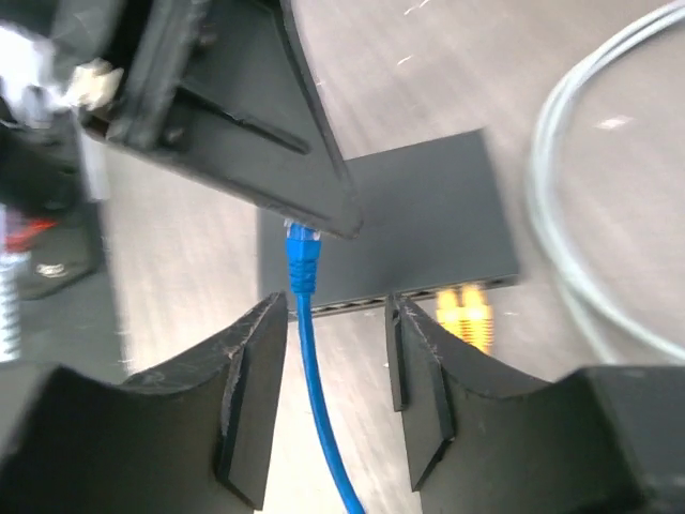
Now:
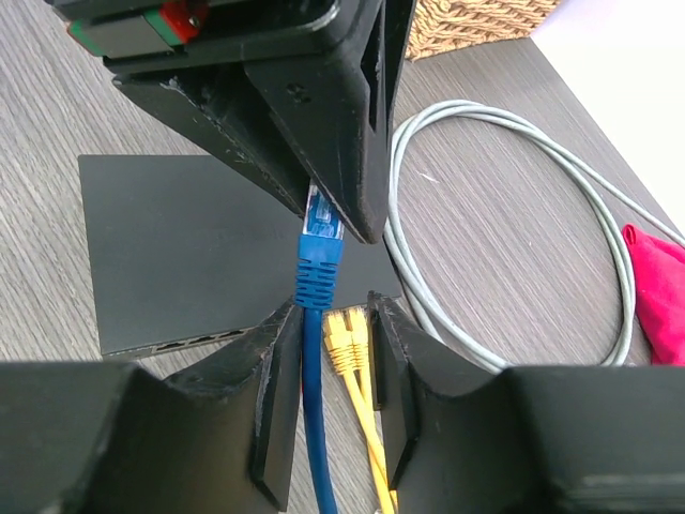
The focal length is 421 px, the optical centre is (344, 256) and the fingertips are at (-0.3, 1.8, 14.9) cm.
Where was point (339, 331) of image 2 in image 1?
[448, 306]
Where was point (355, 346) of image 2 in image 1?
[465, 322]
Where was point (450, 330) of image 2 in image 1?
[602, 312]
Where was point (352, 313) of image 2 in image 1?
[467, 289]
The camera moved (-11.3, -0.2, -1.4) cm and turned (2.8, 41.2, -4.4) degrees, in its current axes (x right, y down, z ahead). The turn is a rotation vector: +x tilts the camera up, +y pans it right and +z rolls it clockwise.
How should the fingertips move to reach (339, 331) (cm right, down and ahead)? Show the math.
Match in image 1: (448, 306)
Lens distortion: small
Corrected for the turn = (448, 306) rotated by (-2.8, -41.2, 4.4) degrees = (120, 330)
Shift in x = 120 − 339 = -219 px
Pixels from centre = 120 − 344 = -224 px
Depth = (focal length × move right − pixels from centre × move ahead) / shift = (421 × (-11.3) − (-224) × (-1.4)) / (-219) = (-4757.3 − 313.6) / (-219) = -5070.9 / (-219) = 23.2 cm
Right of the camera = (x − centre x) × depth / focal length = (339 − 344) × 23.2 / 421 = -0.3 cm
Down from the camera = (y − centre y) × depth / focal length = (331 − 256) × 23.2 / 421 = 4.1 cm
From the fingertips = (right, down, depth) − fingertips = (-0.3, 4.1, 23.2) − (-0.3, 1.8, 14.9) = (0.0, 2.3, 8.3) cm
Between the fingers? no
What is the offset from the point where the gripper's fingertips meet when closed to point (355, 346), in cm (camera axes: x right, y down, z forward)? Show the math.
Match in image 1: (465, 322)
Lens distortion: small
Corrected for the turn = (465, 322) rotated by (-2.8, -41.2, 4.4) degrees = (139, 346)
Shift in x = 139 − 355 = -216 px
Pixels from centre = 139 − 344 = -205 px
Depth = (focal length × move right − pixels from centre × move ahead) / shift = (421 × (-11.3) − (-205) × (-1.4)) / (-216) = (-4757.3 − 287) / (-216) = -5044.3 / (-216) = 23.4 cm
Right of the camera = (x − centre x) × depth / focal length = (355 − 344) × 23.4 / 421 = 0.6 cm
Down from the camera = (y − centre y) × depth / focal length = (346 − 256) × 23.4 / 421 = 5.0 cm
From the fingertips = (right, down, depth) − fingertips = (0.6, 5.0, 23.4) − (-0.3, 1.8, 14.9) = (0.9, 3.2, 8.5) cm
Between the fingers? no
